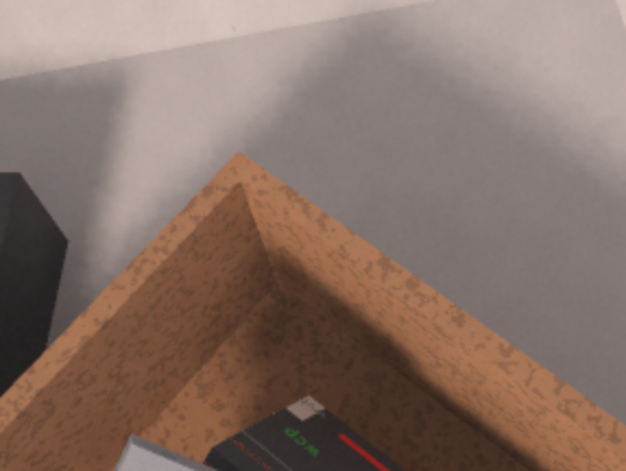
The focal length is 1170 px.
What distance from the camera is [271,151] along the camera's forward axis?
2.194 ft

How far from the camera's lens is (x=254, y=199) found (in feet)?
1.754

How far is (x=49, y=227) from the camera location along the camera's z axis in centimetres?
62.9

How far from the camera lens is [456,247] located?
630 millimetres

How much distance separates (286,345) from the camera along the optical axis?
61.6cm

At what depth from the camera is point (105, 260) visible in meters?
0.652

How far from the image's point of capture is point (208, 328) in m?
0.594

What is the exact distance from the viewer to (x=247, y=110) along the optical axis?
682 millimetres

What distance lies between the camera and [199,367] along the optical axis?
0.614 metres
